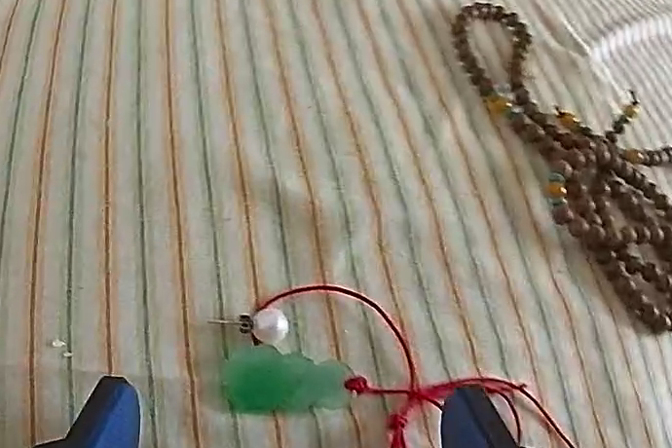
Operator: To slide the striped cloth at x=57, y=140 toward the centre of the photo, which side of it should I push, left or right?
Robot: left
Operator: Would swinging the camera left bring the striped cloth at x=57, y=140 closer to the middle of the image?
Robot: yes
